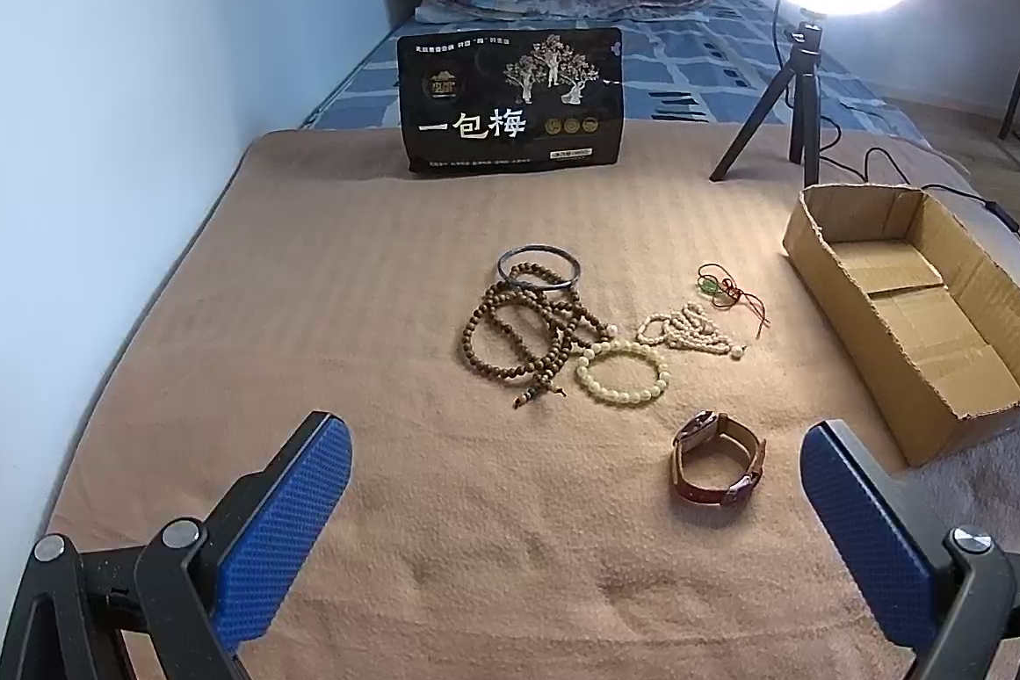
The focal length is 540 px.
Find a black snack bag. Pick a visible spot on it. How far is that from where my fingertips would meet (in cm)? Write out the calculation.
Where the fingertips would meet: at (570, 407), depth: about 13.1 cm
Black snack bag: at (488, 98), depth: about 54.0 cm
Ahead = object depth - fingertip depth = 54.0 - 13.1 = 40.9 cm
Right of the fingertips: about -8.6 cm
Down from the fingertips: about -20.9 cm
Straight-line distance = sqrt(ahead^2 + right^2 + down^2) = sqrt(40.9^2 + (-8.6)^2 + (-20.9)^2) = 46.7 cm
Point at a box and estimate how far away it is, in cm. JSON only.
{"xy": [956, 351], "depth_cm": 37.1}
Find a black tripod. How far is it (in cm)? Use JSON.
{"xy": [799, 70], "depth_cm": 48.8}
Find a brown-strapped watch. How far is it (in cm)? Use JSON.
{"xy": [707, 423], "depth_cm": 31.9}
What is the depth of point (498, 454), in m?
0.323
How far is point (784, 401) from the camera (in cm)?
35.2
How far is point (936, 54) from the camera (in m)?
1.620
